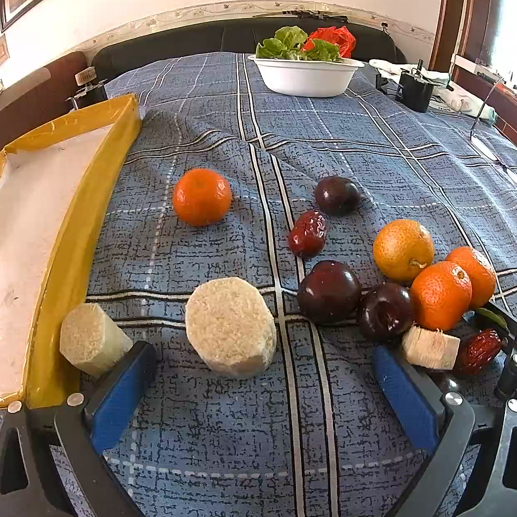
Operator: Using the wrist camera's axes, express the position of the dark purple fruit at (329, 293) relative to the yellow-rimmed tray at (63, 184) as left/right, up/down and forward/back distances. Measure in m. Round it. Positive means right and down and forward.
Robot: (0.22, 0.09, -0.08)
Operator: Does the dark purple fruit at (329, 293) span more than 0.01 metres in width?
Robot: Yes
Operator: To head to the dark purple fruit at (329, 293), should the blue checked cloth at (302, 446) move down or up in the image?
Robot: up
